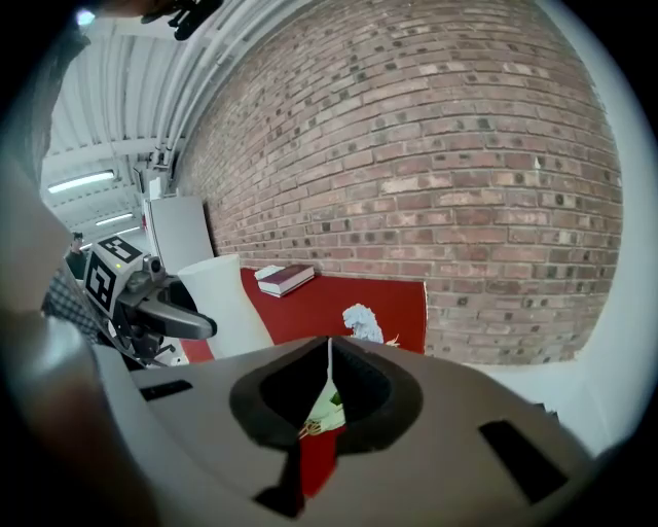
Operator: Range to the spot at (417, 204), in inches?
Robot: 17.5 in
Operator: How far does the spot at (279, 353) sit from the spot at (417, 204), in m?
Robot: 0.542 m
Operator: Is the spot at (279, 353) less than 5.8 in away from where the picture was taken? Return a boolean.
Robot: true
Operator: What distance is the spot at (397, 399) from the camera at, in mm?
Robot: 41 mm
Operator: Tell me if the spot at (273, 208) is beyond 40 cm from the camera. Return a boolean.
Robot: true
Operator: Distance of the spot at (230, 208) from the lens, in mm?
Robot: 1048 mm
